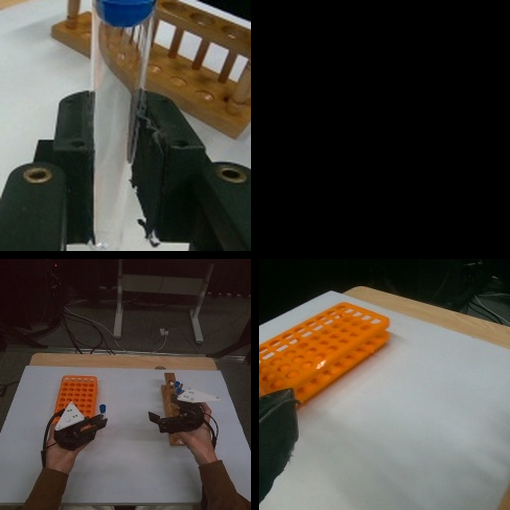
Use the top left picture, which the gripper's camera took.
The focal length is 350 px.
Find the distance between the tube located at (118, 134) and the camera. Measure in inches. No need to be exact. 3 inches.
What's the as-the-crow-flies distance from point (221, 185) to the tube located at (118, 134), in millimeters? 27 millimeters.
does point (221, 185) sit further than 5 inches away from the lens No.
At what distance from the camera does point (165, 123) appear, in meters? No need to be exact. 0.08 meters.
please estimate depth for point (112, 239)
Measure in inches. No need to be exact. 4 inches.
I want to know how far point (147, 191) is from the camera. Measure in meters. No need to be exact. 0.09 meters.
